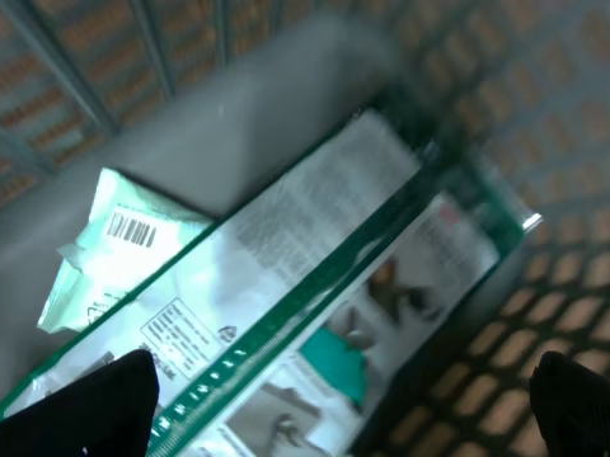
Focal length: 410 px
Relative to the camera, the point at (183, 111) sits at a depth of twenty-four centimetres.
In the real scene, the point at (172, 337) and the point at (183, 111) are separated by thirteen centimetres, point to point.
The point at (135, 320) sits twenty-one centimetres from the camera.
In this image, the depth of the point at (109, 249) is roughly twenty-one centimetres.
From the lens, the point at (59, 178) is about twenty-two centimetres away.
Between the point at (135, 320) and the point at (411, 304), the distance is fifteen centimetres.
Looking through the camera, the point at (536, 172) is about twenty-three centimetres away.
The estimated distance from the point at (109, 249) to the point at (59, 178) is five centimetres.
